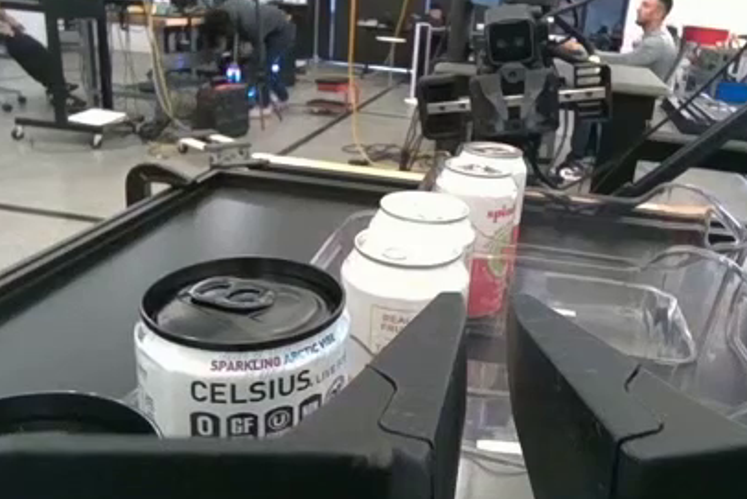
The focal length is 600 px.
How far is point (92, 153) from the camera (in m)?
4.111
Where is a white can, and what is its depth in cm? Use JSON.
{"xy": [241, 330], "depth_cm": 15.3}
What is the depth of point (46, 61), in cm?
406.0
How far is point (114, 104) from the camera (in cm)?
439.0
